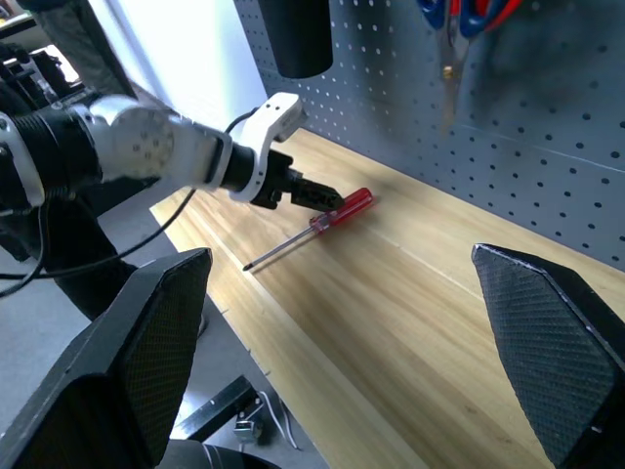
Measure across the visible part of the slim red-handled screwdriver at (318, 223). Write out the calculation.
Actual span ≈ 17.9 cm
Endpoints: (243, 269), (370, 193)
Apparent span = √((370 − 243)² + (269 − 193)²) = 148 px
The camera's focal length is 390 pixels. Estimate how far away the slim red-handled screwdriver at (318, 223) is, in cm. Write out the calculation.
Distance = focal length × actual span / apparent span = 390 × 17.9 / 148 = 47.2 cm
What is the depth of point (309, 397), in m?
0.319
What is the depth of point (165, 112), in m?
0.313
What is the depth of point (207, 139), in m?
0.343
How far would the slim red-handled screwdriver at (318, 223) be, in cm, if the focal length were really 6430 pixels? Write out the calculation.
Distance = focal length × actual span / apparent span = 6430 × 17.9 / 148 = 777.7 cm
